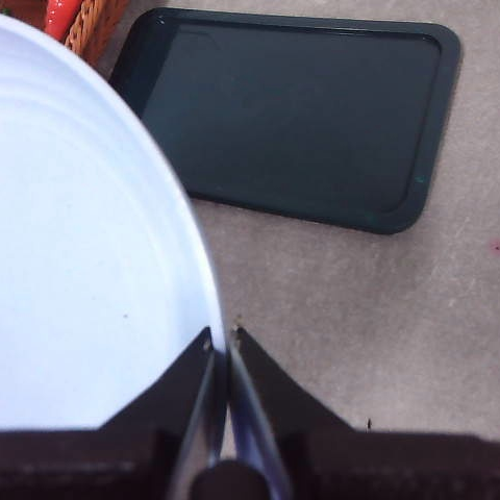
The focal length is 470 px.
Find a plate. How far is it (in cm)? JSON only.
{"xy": [49, 280], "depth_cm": 16.8}
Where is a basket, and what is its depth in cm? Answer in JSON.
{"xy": [97, 18], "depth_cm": 35.8}
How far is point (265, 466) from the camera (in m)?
0.08
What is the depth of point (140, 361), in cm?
15.8
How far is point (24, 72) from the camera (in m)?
0.15
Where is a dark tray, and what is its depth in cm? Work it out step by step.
Location: (296, 117)
Endpoints: (113, 73), (440, 134)
Apparent size = sqrt((440 - 113)**2 + (134 - 73)**2) = 333 px
Real size ~ 26.8 cm
Distance from the camera = focal length * real size / apparent size = 470 * 26.8 / 333 = 37.8 cm
